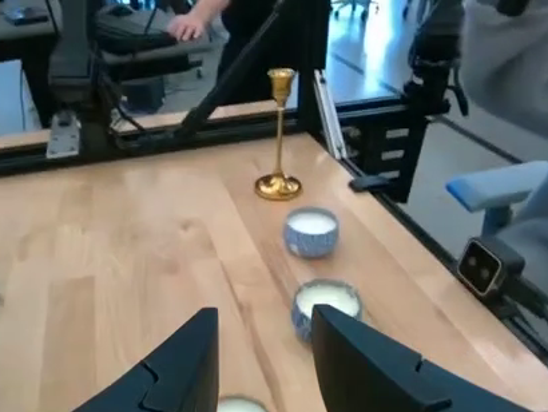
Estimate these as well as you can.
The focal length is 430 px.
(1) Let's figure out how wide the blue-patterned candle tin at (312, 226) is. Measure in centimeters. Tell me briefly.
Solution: The blue-patterned candle tin at (312, 226): about 5.9 cm.
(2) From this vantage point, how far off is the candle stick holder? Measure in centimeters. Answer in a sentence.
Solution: The candle stick holder sits about 59.9 cm away.
